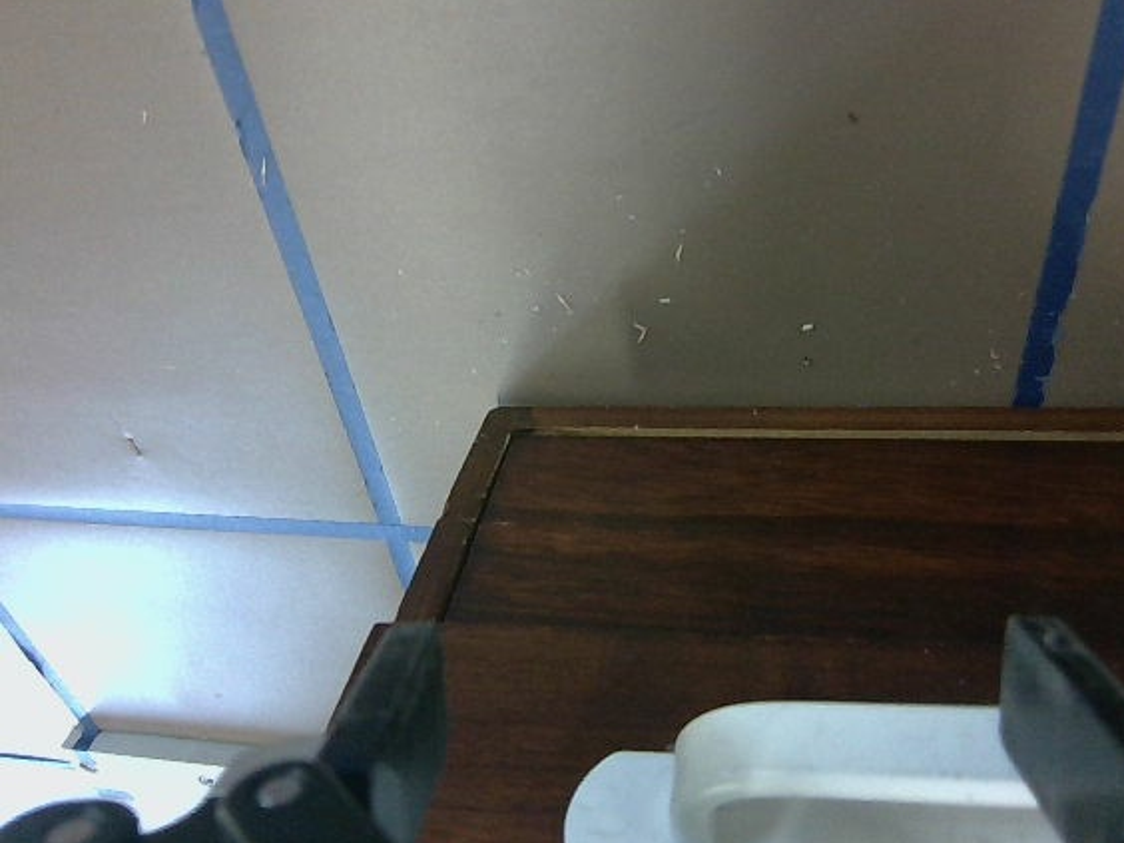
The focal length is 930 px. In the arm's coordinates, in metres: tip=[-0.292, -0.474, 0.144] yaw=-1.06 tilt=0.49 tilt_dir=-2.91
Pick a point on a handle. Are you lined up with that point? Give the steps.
Handle: pixel (728, 724)
Where the gripper would land: (769, 221)
Error right in the picture ≈ 0.003 m
Error up in the picture ≈ -0.028 m
Picture right, in the arm's axes = (cos(yaw), sin(yaw)) = (cos(-1.06), sin(-1.06)) = (0.489, -0.872)
Picture up, in the arm's axes = (-sin(yaw), cos(yaw)) = (0.872, 0.489)
Move = error right · picture right + error up · picture up = 0.003 · (0.489, -0.872) + (-0.028) · (0.872, 0.489) = (-0.023, -0.016) m
New position = tip + move = (-0.292, -0.474) + (-0.023, -0.016) = (-0.315, -0.490) m
Length of the move = √((-0.023)² + (-0.016)²) = 0.028 m
Lined up (within 0.02 m)? 0.028 ≥ 0.02, so no
